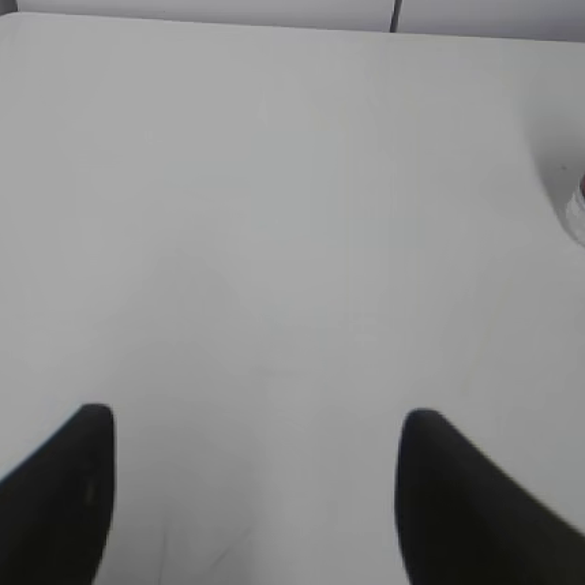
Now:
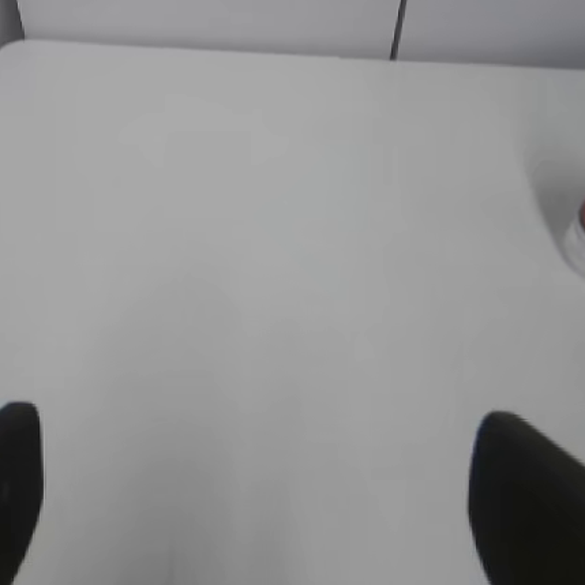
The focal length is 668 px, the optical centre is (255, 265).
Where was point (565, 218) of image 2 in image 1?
[567, 190]
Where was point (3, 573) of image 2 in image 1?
on the gripper
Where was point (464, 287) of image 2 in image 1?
[464, 259]
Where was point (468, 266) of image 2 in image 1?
[468, 238]
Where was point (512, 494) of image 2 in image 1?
on the gripper
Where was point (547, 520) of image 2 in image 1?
on the gripper
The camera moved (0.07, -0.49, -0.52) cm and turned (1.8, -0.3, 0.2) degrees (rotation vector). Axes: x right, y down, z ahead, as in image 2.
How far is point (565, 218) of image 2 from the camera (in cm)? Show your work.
In image 1: (567, 190)
Lens distortion: small
Without the rotation = (567, 190) rotated by (-1.8, 0.3, -0.2) degrees = (570, 210)
Shift in y = 210 − 218 = -8 px, too small to triangulate
Depth ≈ 51.6 cm
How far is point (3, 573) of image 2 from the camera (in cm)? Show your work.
In image 1: it moves with the camera, so can't triangulate
Depth ≈ 10.4 cm
